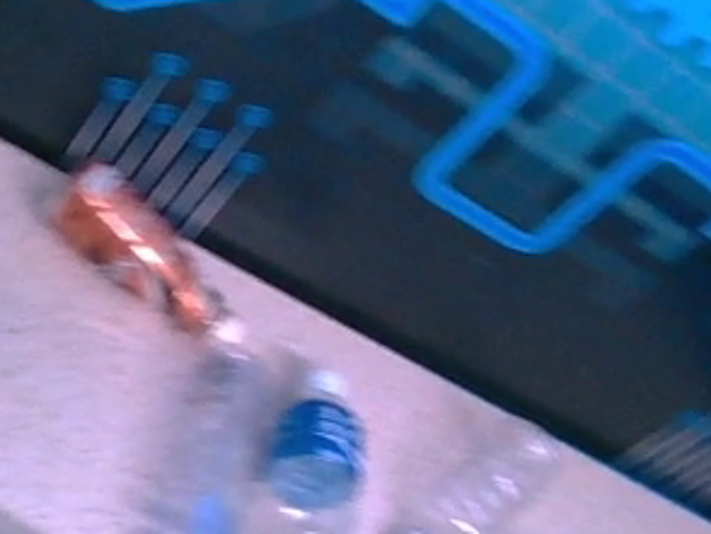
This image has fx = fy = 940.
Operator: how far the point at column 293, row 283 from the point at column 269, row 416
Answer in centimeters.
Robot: 14
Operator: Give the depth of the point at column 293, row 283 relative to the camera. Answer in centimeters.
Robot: 80
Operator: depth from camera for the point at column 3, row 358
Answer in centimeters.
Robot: 58
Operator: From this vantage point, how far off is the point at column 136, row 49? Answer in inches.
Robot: 25
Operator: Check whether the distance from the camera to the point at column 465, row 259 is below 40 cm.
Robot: No
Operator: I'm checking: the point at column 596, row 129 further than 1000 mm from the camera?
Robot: No
